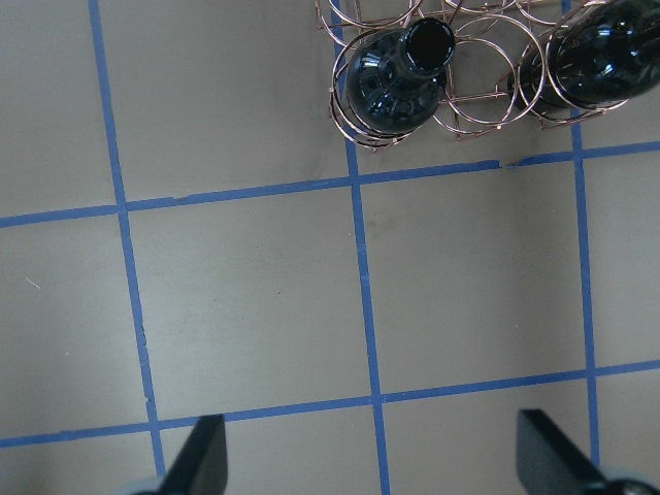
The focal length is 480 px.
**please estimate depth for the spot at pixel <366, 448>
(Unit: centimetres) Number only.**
53.0

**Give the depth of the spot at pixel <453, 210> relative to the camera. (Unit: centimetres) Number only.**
50.7

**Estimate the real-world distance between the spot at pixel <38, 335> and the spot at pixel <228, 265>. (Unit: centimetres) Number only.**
21.8

